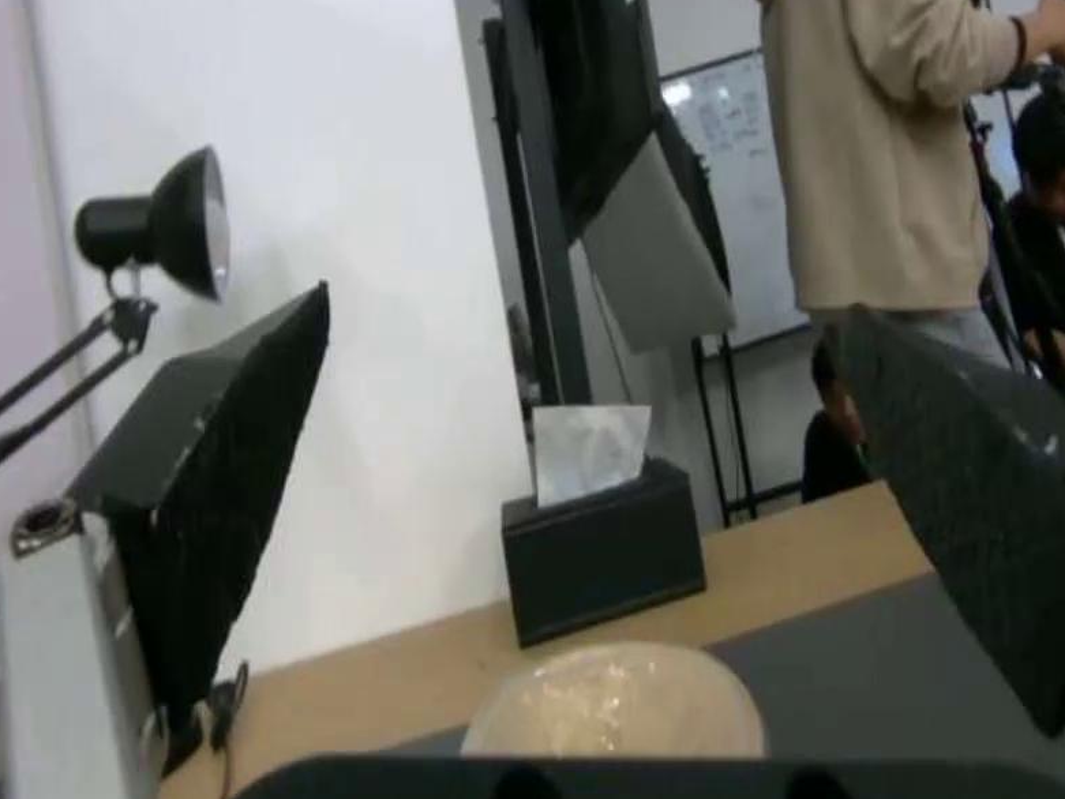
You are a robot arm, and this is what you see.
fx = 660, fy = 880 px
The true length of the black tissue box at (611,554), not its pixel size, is nineteen centimetres.
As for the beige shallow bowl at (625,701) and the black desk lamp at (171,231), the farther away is the black desk lamp.
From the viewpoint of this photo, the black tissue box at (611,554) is sixty-six centimetres away.
